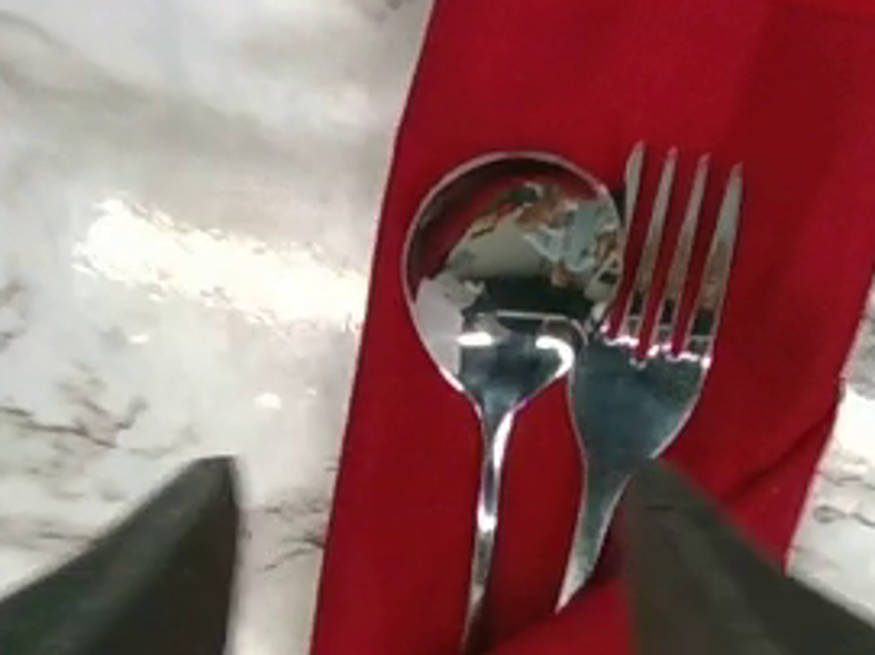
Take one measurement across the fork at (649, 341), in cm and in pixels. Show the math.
True size: about 8.1 cm
Opposite edges: (569, 597), (706, 160)
Size in the image = sqrt((706 - 569)^2 + (597 - 160)^2) = 458 px
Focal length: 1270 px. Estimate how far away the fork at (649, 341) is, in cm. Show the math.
Depth = focal length * true size / size in the image = 1270 * 8.1 / 458 = 22.5 cm
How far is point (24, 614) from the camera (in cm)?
9.9
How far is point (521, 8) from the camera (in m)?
0.194
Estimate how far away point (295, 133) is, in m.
0.223
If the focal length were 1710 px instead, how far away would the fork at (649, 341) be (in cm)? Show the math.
Depth = focal length * true size / size in the image = 1710 * 8.1 / 458 = 30.2 cm
